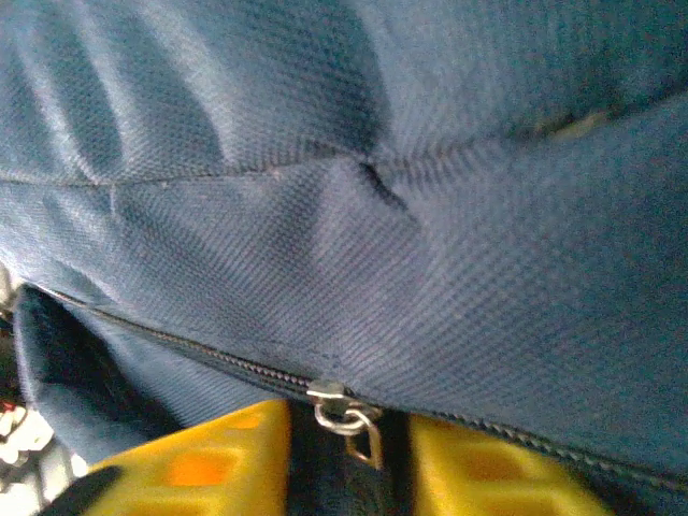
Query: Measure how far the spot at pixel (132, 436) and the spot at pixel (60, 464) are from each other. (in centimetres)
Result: 27.0
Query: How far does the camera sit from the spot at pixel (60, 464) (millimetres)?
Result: 315
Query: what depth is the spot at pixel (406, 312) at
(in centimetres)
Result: 6.5
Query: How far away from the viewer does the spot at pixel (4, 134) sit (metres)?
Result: 0.094
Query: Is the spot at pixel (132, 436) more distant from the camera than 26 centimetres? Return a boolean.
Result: False
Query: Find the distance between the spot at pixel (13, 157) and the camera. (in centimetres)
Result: 9.5
